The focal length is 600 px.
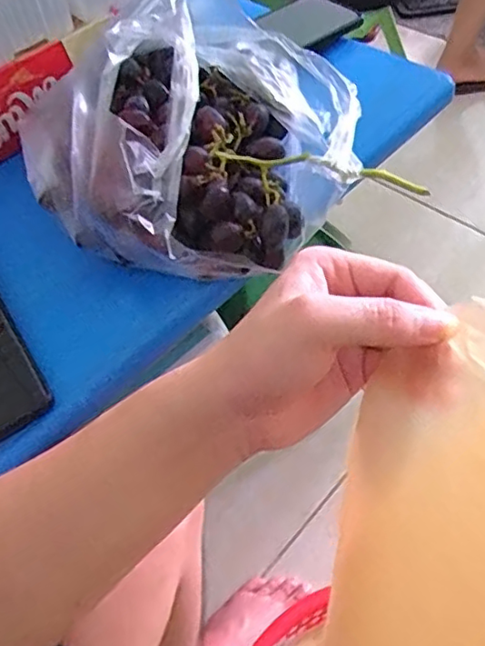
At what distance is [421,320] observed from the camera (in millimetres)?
257

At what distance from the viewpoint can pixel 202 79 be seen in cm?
50.9

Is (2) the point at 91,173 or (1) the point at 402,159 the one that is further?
(1) the point at 402,159

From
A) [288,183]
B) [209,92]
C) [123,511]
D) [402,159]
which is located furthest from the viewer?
[402,159]

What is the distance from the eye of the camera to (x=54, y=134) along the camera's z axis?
45.9 cm

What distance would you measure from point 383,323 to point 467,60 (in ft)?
4.38

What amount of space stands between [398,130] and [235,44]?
0.16 m

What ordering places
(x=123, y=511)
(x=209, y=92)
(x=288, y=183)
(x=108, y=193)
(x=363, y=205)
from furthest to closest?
(x=363, y=205), (x=209, y=92), (x=288, y=183), (x=108, y=193), (x=123, y=511)

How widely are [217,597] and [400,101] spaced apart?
2.121 ft

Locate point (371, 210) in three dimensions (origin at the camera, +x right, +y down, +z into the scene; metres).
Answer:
(0.258, -0.227, 1.171)

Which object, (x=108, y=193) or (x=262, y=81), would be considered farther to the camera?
(x=262, y=81)

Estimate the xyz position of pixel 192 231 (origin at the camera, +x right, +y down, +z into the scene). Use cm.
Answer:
(-3.6, -6.7, 43.2)

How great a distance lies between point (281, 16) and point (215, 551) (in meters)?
0.67

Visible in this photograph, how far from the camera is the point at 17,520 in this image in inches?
11.34

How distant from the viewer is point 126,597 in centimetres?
35.6

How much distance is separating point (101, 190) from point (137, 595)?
0.808ft

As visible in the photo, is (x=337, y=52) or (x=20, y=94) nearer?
(x=20, y=94)

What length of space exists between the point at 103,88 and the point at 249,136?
0.12 m

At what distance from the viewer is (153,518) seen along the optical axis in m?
0.29

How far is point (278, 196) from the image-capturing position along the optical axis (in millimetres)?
421

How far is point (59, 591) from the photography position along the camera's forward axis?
291 millimetres

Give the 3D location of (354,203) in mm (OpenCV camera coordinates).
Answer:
(224, -238, 1168)

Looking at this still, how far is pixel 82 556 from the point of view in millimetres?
290
